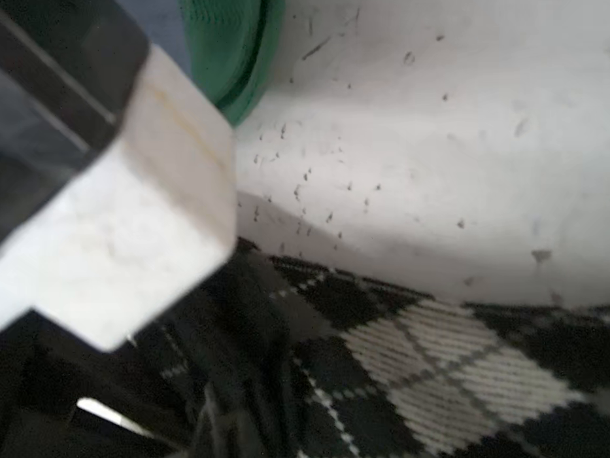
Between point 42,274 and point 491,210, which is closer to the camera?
point 42,274

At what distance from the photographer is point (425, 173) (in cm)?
13.2

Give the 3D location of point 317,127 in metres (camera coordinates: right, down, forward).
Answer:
(0.003, -0.032, 0.147)

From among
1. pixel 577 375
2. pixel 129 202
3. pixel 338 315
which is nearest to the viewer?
pixel 129 202

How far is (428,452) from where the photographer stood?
0.404ft

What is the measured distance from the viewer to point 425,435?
0.408ft

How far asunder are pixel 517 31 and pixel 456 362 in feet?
0.26

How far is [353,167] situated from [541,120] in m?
0.05

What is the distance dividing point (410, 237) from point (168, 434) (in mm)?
85

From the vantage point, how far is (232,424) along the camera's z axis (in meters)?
0.09

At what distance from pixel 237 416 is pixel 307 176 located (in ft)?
0.26

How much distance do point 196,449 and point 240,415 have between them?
13mm

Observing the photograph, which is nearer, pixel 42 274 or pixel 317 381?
pixel 42 274

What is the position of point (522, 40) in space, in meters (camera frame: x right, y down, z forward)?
(0.054, -0.046, 0.120)

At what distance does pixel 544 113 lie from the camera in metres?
0.12

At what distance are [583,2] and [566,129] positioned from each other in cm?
2.8

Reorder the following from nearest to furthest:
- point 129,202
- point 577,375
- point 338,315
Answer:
point 129,202, point 577,375, point 338,315

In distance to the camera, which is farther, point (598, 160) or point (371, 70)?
point (371, 70)

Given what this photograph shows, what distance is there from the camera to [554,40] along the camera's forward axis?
117mm

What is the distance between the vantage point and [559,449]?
0.364ft

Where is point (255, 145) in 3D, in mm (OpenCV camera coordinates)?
(-19, -29, 159)

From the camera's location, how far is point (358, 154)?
141 mm

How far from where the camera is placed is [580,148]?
0.12 meters
